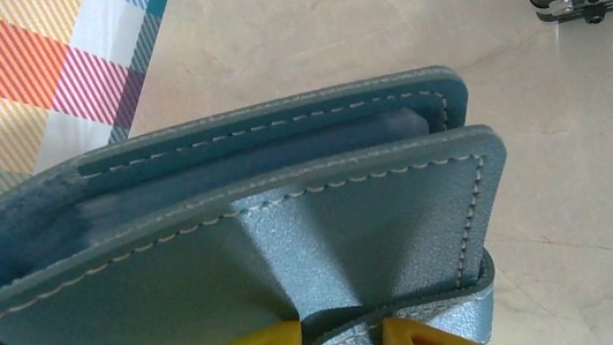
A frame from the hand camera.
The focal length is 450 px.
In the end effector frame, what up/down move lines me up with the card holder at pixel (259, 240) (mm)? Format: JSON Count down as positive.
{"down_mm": -34}

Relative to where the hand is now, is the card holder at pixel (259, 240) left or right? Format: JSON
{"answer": "left"}

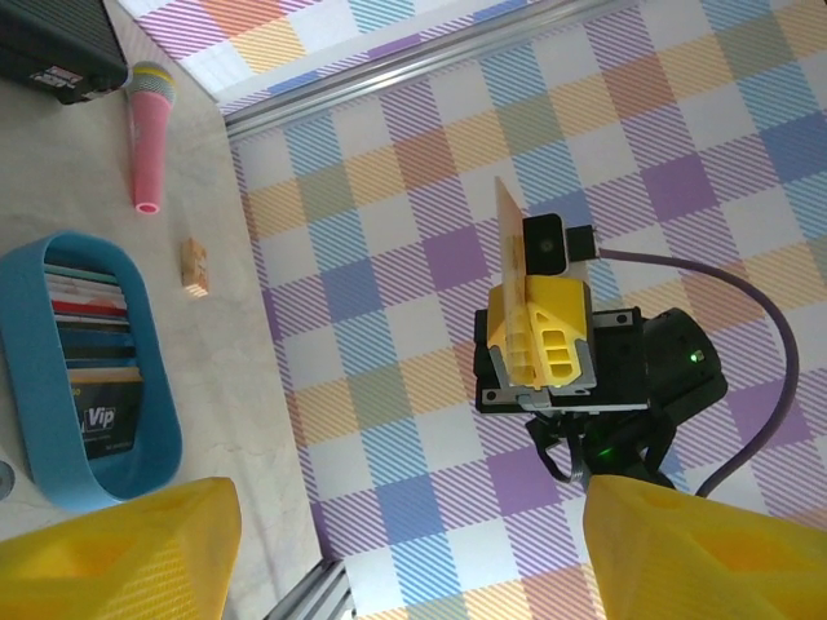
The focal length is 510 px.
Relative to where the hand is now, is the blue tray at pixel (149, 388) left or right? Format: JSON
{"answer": "left"}

